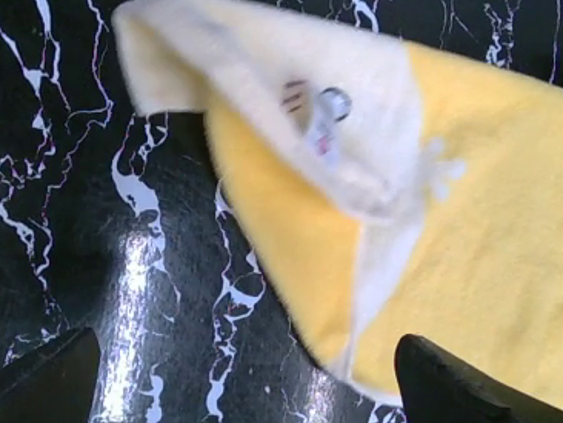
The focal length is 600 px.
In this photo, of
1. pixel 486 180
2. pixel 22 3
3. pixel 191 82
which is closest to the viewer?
pixel 22 3

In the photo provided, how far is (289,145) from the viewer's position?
310mm

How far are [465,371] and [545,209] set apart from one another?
323mm

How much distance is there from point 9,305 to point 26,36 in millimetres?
124

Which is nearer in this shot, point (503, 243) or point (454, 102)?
point (454, 102)

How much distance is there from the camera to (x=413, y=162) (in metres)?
0.352

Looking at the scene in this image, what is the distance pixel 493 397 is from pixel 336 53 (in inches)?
10.35

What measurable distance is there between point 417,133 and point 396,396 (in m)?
0.158

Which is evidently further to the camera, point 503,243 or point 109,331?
point 503,243

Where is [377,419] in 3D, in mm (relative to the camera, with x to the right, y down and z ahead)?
(59, 127, 361)

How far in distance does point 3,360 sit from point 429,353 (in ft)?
0.721

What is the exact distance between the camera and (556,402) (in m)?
0.420

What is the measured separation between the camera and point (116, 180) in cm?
29.3

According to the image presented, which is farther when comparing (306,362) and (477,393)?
(306,362)

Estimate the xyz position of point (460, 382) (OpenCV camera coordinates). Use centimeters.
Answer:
(3.2, 3.1, 10.6)

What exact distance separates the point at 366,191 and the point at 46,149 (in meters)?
0.169

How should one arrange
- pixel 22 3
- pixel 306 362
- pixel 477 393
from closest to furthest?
pixel 477 393
pixel 22 3
pixel 306 362

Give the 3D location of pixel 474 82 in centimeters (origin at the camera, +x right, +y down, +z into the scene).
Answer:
(11.3, -7.5, 36.5)

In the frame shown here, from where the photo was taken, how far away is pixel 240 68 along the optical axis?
0.301m

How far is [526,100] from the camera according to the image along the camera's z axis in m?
0.382

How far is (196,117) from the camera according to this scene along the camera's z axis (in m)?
0.310

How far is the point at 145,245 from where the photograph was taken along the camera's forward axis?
0.979 feet

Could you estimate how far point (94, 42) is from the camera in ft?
0.946
